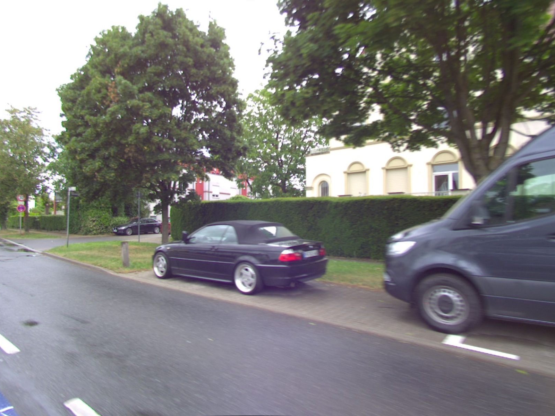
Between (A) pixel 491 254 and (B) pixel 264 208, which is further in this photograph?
(B) pixel 264 208

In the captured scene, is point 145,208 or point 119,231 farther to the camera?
point 145,208

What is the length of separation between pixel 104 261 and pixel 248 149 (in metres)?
7.90

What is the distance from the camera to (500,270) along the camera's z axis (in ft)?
13.3

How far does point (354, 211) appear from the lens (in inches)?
533

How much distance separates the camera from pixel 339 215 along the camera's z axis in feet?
45.4

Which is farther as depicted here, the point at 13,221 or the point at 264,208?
the point at 13,221

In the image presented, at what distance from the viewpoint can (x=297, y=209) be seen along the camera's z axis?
15.1 meters

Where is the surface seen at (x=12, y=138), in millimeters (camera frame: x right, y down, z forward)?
(-22745, -5849, 28129)

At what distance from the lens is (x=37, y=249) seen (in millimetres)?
16182

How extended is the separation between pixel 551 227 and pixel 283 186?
28.3 metres

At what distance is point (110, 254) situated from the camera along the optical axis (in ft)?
41.4

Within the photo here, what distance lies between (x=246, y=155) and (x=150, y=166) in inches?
178

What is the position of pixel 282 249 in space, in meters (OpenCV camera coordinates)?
(0.09, 0.71, 6.08)

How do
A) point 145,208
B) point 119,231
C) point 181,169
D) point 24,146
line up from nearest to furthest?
point 181,169 < point 119,231 < point 24,146 < point 145,208

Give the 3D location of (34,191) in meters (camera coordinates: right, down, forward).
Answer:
(-22.89, -1.54, 31.01)

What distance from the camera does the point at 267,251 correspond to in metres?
6.27

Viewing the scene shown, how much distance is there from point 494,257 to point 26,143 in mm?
34680

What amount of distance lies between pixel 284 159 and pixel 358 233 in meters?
20.8

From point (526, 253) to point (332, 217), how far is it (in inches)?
394

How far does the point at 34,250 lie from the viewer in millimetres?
15881

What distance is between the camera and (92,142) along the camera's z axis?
1232 centimetres

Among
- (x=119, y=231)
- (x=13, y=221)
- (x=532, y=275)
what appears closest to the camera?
(x=532, y=275)
